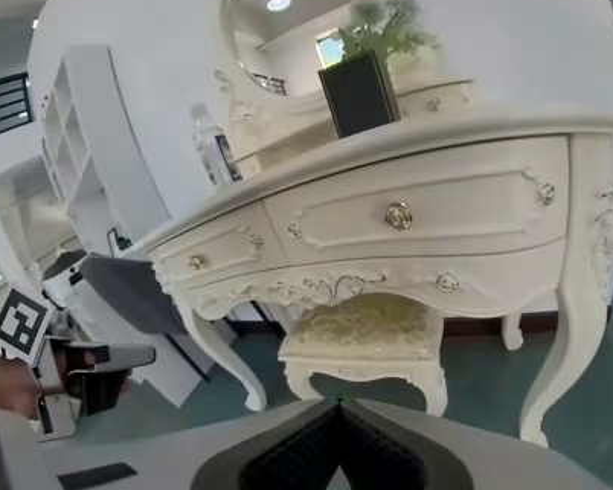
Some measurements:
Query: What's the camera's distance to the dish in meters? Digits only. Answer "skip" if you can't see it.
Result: skip
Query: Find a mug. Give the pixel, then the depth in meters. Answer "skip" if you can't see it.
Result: skip
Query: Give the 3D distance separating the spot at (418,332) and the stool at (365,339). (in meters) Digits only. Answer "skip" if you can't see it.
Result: 0.105
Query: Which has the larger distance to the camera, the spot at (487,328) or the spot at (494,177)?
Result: spot at (487,328)
